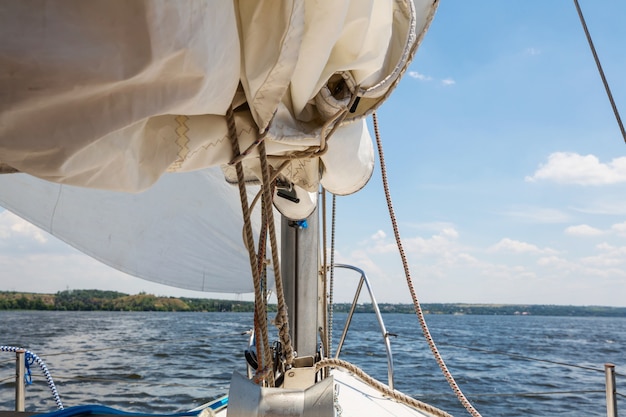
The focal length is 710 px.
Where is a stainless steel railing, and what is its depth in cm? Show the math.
Pixel: (377, 317)
Edge pixels: (349, 265), (391, 388)
Apparent size = √((391 - 349)² + (388 - 265)²) = 130 px
Actual size ≈ 56.5 cm
Distance from the camera = focal length × actual size / apparent size = 710 × 56.5 / 130 = 308.6 cm
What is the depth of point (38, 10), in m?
1.16
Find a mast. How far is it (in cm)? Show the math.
Pixel: (301, 280)
Edge pixels: (299, 222), (304, 355)
Apparent size = √((304 - 299)² + (355 - 222)²) = 133 px
Actual size ≈ 44.1 cm
Distance from the camera = focal length × actual size / apparent size = 710 × 44.1 / 133 = 235.4 cm
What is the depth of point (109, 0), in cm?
118.6
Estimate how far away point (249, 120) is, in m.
1.50
